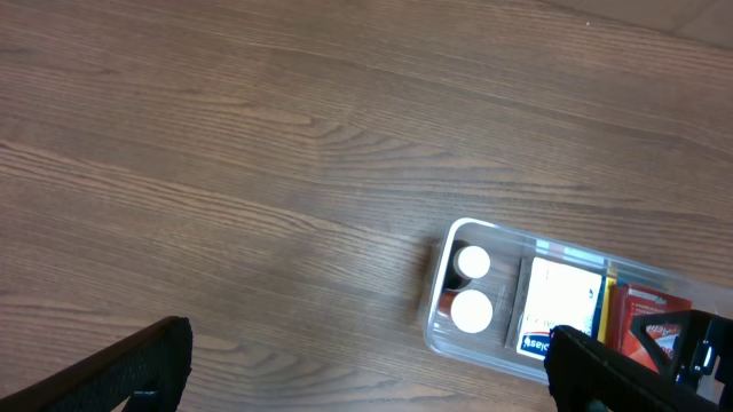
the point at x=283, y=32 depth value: 19.4 inches.
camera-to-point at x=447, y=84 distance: 19.5 inches.
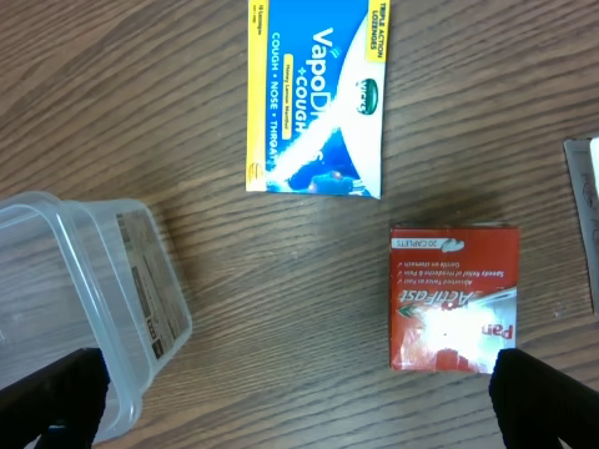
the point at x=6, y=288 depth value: 12.8 inches.
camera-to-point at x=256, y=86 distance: 9.3 inches.
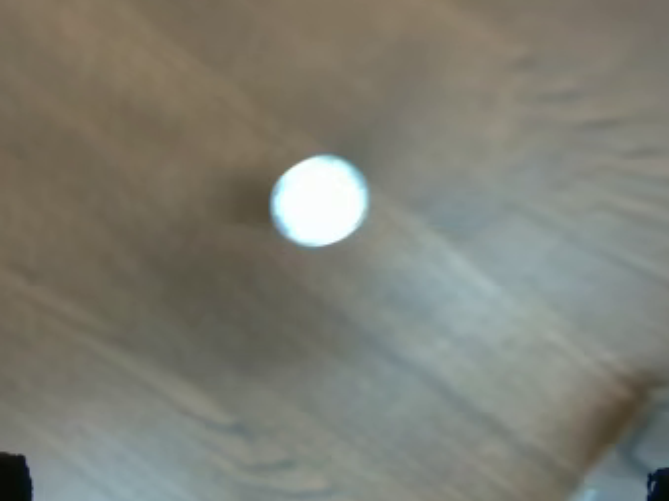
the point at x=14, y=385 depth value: 15.1 inches.
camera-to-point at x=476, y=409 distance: 15.4 inches.
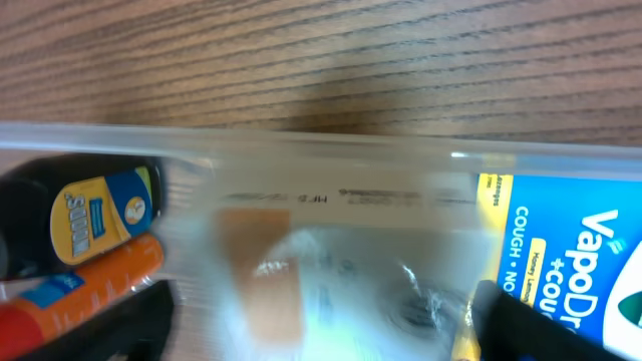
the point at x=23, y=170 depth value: 5.1 inches.
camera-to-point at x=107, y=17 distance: 7.0 inches.
